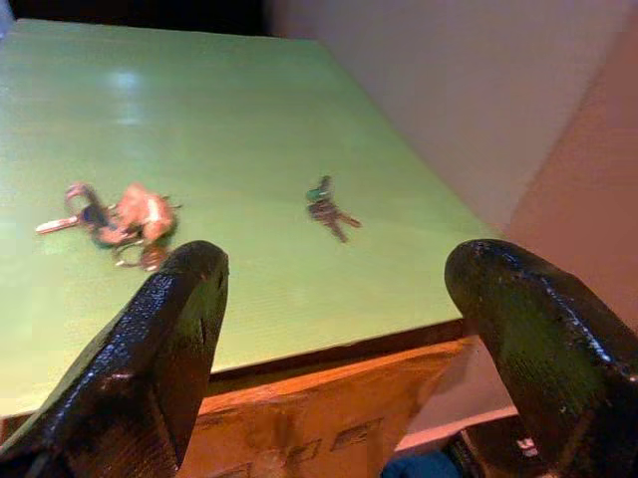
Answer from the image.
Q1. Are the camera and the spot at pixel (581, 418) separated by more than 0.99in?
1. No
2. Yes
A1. 2

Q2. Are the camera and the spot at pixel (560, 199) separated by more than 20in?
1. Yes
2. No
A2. 2

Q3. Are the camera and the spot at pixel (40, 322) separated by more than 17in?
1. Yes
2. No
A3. 2

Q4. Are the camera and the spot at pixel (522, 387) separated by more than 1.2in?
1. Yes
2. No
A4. 1

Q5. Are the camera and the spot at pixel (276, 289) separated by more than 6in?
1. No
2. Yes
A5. 2

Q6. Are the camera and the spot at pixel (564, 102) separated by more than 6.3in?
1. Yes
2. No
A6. 1

